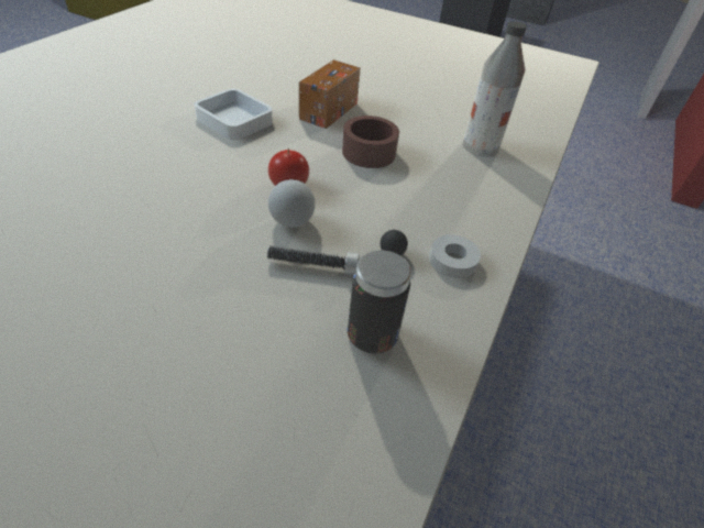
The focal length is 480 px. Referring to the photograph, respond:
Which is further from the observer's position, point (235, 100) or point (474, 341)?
point (235, 100)

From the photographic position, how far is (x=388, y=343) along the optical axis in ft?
1.832

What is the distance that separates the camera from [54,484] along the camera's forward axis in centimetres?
44.2

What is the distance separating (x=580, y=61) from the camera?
1269 mm

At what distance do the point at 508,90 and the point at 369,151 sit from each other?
0.832ft

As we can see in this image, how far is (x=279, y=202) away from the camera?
26.48 inches

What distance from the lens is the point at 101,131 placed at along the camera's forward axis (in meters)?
0.866

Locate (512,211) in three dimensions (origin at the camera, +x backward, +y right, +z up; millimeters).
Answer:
(-787, 261, 85)

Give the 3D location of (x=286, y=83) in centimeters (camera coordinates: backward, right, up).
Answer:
(-105.6, -14.3, 39.7)

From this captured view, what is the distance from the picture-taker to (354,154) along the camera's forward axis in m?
0.836

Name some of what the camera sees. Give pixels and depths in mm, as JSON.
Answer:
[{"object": "bolt", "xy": [315, 259], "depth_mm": 647}, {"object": "bottle", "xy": [496, 94], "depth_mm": 815}, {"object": "ball", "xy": [292, 204], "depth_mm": 671}, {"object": "jar", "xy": [378, 300], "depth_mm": 500}]

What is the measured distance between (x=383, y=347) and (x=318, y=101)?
534 millimetres

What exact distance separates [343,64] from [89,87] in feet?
1.710

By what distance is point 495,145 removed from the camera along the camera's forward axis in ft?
2.913

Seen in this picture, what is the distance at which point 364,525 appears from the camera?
0.439 metres

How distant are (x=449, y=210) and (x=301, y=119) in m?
0.363

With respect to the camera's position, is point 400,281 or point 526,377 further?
point 526,377

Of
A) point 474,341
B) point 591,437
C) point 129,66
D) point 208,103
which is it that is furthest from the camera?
point 591,437
